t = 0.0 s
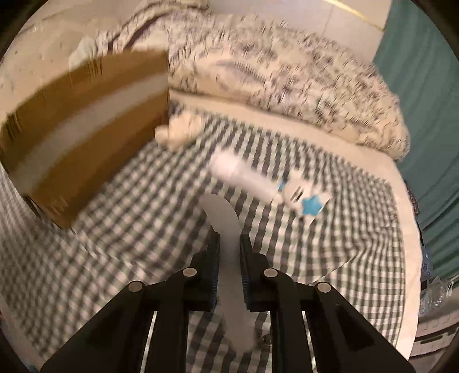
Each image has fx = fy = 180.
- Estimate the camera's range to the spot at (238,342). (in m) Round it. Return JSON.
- {"value_m": 0.10}
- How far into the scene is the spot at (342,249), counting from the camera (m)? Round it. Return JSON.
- {"value_m": 0.20}
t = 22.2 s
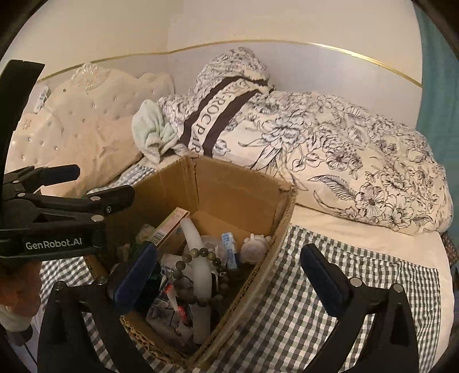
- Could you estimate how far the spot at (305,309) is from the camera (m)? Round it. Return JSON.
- {"value_m": 0.23}
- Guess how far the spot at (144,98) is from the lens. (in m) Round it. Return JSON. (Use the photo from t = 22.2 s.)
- {"value_m": 1.20}
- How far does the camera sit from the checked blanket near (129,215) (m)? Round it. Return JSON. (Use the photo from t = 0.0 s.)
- {"value_m": 0.20}
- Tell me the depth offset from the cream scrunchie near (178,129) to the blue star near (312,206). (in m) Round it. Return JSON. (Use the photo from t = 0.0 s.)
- {"value_m": -0.04}
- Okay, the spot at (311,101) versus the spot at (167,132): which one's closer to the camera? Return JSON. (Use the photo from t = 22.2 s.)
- {"value": "spot at (311,101)"}
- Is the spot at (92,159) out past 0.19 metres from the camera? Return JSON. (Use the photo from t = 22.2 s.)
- {"value": true}
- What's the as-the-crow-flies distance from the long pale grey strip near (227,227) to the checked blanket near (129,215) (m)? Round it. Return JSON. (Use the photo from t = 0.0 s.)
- {"value_m": 0.14}
